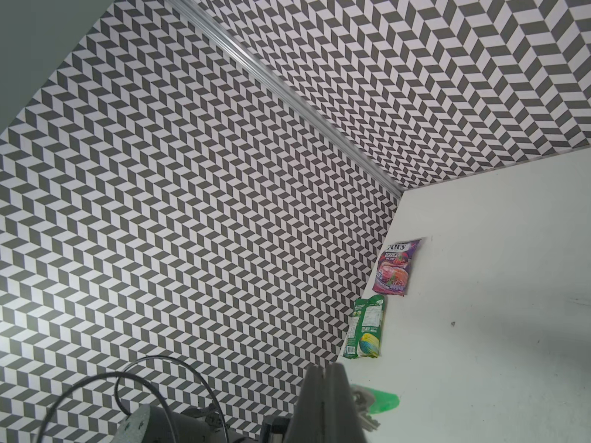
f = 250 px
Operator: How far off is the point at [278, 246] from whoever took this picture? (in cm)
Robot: 70.9 cm
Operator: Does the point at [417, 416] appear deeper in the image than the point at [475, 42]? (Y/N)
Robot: Y
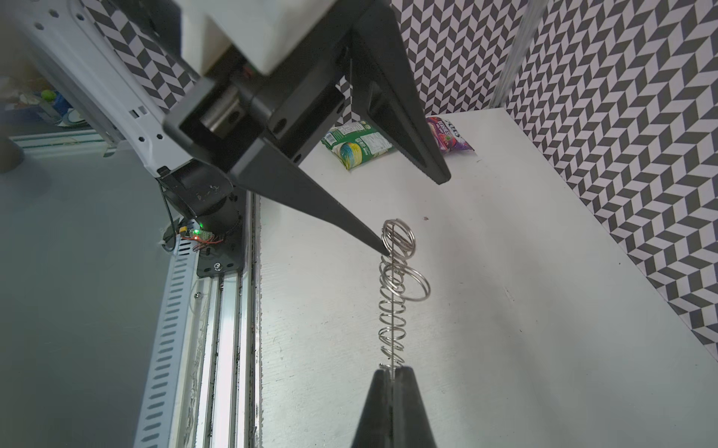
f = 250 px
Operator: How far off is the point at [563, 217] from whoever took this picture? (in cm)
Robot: 54.5 cm
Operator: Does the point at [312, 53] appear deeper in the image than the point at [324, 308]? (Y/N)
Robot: N
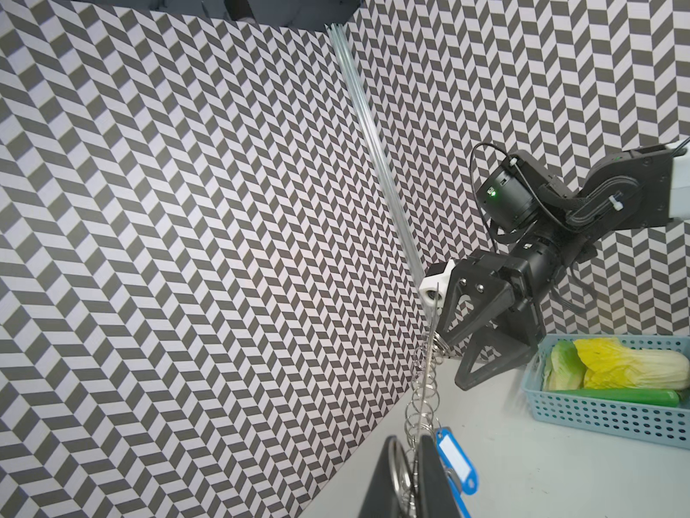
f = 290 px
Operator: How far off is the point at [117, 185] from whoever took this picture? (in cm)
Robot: 51.2 cm
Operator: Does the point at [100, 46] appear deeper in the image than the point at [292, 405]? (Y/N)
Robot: N
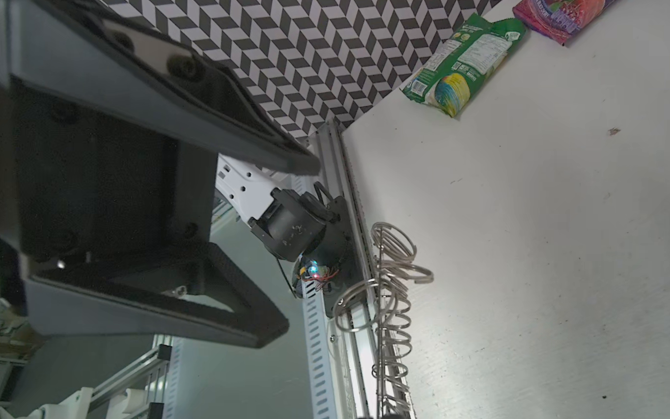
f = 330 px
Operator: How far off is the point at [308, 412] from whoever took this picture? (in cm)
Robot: 42.1 cm
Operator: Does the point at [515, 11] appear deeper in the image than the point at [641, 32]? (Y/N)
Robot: Y
